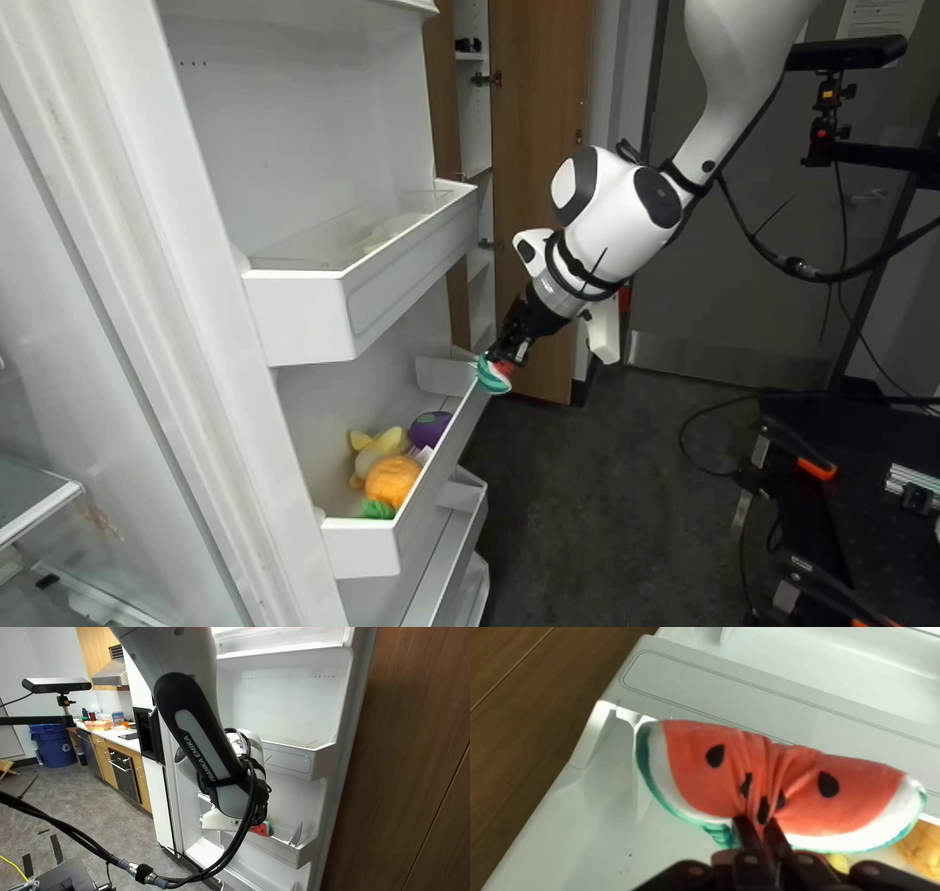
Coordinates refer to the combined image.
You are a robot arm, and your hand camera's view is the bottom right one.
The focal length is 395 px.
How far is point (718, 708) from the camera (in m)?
0.304
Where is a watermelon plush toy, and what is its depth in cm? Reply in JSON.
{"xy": [775, 771], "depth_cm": 16.6}
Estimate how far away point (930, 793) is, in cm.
27.3
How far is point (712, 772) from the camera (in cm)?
16.7
